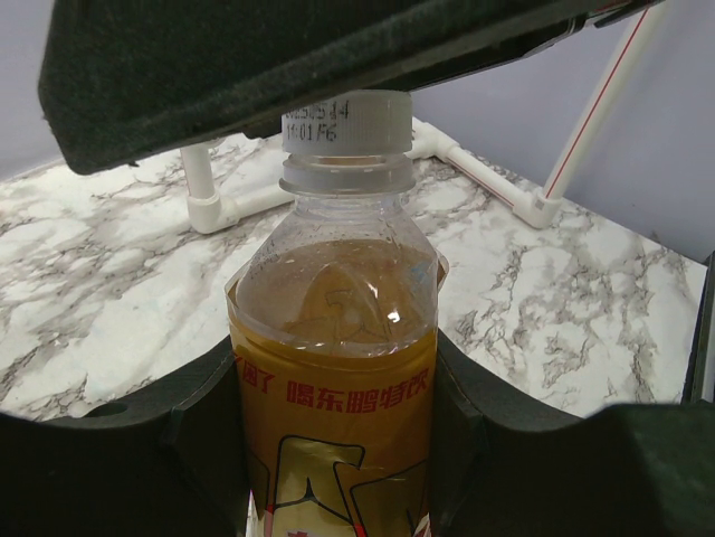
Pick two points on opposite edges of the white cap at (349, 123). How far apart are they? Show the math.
Physical size ≈ 2.8 cm
Endpoints: (283, 123), (411, 123)
Size in the image = 411 − 283 = 128 px
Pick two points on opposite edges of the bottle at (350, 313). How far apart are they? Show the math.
Physical size ≈ 4.8 cm
Endpoints: (229, 313), (436, 313)
Size in the image = 436 − 229 = 207 px
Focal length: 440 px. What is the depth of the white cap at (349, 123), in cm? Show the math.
Distance from the camera = focal length × physical size ÷ size in the image = 440 × 2.8 ÷ 128 = 9.6 cm
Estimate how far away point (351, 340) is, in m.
0.09
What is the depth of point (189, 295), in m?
0.42
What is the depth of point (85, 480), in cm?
5.2
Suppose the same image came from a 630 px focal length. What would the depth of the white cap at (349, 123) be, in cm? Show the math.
Distance from the camera = focal length × physical size ÷ size in the image = 630 × 2.8 ÷ 128 = 13.8 cm
